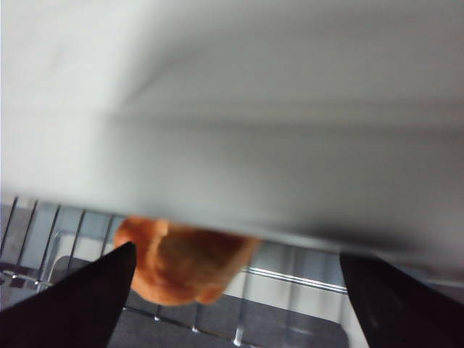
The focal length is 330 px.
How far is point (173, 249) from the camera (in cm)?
14.0
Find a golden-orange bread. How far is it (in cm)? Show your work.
Position in the image: (187, 264)
Edges: (174, 304), (189, 226)
Apparent size = √((189 - 174)² + (304 - 226)²) = 79 px
Real size ≈ 3.4 cm
Depth = focal length · real size / apparent size = 330 · 3.4 / 79 = 14.2 cm
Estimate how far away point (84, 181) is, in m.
0.158
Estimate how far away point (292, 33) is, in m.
0.125
